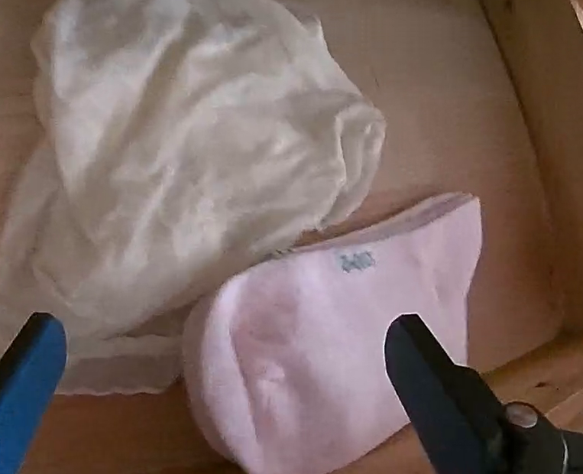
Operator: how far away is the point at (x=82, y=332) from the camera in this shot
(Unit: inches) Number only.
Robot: 5.7
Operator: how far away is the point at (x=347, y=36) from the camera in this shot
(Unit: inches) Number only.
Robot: 8.2
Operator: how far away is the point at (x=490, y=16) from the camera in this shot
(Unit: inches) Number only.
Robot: 9.9
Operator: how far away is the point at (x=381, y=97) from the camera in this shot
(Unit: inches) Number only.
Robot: 8.3
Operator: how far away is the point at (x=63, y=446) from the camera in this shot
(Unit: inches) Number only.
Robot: 5.8
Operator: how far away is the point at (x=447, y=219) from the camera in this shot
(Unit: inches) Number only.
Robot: 7.7
